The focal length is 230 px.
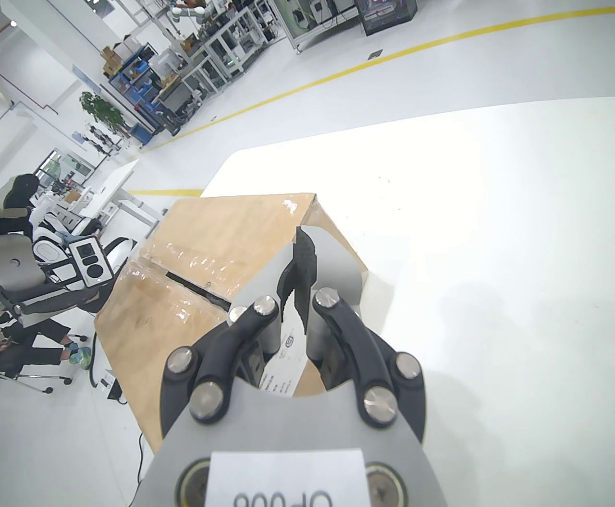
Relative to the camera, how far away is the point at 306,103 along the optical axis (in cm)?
223.5

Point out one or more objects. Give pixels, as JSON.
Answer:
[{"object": "white printed label", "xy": [283, 352]}, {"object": "narrow dark slit", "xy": [195, 284]}]

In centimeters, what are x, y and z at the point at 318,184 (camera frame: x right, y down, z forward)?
(3.5, -12.1, 48.0)

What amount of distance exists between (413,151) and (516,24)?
2.111 metres

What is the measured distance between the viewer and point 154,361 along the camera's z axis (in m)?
0.202

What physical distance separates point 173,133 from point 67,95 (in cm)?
268.7

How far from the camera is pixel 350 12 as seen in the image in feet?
8.704

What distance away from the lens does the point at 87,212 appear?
180.8 centimetres

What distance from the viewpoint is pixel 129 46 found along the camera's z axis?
4.064 meters

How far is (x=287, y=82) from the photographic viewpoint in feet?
9.308

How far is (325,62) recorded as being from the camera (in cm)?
253.2

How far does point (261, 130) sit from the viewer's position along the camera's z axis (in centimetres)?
246.8

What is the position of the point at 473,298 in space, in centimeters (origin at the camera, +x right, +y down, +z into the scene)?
(18.7, 6.1, 23.9)

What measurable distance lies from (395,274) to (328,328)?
247 millimetres

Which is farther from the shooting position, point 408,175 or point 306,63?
point 306,63

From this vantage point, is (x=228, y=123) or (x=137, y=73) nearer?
(x=228, y=123)

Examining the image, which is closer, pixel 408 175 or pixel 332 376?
pixel 332 376

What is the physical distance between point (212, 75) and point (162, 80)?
94.8 centimetres
